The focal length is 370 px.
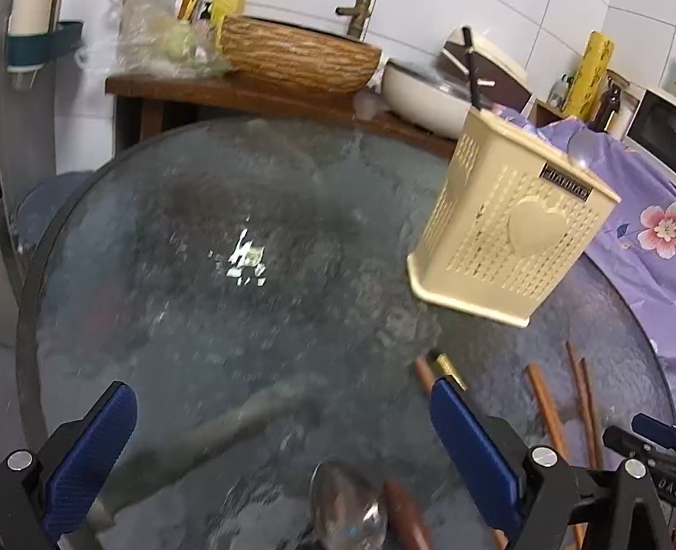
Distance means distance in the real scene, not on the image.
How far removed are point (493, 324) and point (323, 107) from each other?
0.563 m

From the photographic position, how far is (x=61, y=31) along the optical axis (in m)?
0.414

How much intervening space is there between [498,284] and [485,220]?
2.74 inches

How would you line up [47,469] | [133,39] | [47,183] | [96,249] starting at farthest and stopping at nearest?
[47,183] > [133,39] > [96,249] > [47,469]

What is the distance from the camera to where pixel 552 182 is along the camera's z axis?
0.236 m

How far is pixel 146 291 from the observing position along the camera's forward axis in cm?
22.7

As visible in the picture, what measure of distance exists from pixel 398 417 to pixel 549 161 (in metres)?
0.203

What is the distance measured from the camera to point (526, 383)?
10.90 inches

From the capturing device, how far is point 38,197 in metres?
0.601

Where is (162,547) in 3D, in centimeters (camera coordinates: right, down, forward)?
(-7.3, 12.3, 11.9)

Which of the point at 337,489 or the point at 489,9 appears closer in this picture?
the point at 337,489

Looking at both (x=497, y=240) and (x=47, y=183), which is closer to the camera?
(x=497, y=240)

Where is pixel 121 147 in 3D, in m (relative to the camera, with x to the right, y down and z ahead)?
(-0.507, -0.309, 0.737)

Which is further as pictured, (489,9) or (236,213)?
(489,9)

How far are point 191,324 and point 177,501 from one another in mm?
113

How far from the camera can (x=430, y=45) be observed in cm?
101.9

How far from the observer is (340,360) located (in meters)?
0.238

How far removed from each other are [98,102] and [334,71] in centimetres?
53.5

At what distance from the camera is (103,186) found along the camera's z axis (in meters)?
0.297

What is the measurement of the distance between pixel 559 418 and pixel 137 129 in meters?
0.927

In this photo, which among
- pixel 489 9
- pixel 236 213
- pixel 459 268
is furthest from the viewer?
pixel 489 9

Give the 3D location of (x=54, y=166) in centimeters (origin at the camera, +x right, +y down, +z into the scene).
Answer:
(-70.4, -28.0, 70.2)

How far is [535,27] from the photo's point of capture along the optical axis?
0.966 metres
